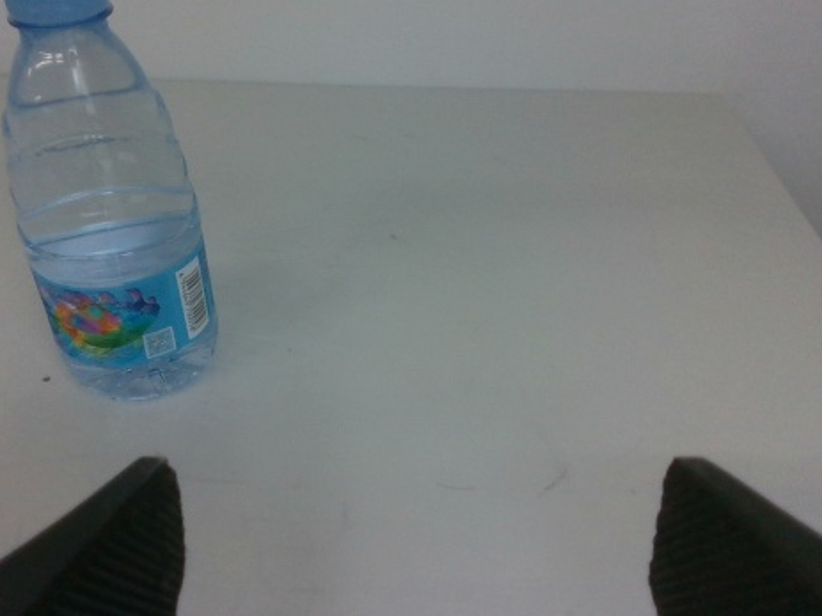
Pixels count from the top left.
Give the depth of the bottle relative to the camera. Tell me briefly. Somewhere near 0.288 m.
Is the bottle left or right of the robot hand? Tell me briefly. Should be left.
